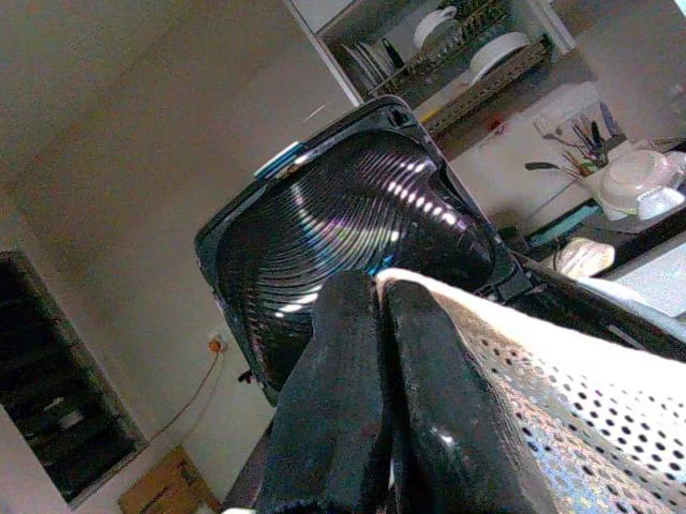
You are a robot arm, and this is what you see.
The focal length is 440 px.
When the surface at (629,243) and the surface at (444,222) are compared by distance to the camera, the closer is the surface at (444,222).
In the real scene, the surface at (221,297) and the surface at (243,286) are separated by 6.8 cm, point to point.
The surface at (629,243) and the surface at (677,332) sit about 57.8 cm from each other.
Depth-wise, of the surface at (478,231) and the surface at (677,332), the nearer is the surface at (677,332).
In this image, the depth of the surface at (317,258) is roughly 77.4 cm.
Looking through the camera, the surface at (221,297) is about 87.4 cm away.
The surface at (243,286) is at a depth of 84.0 cm.
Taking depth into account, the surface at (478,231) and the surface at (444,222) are 5.5 cm apart.
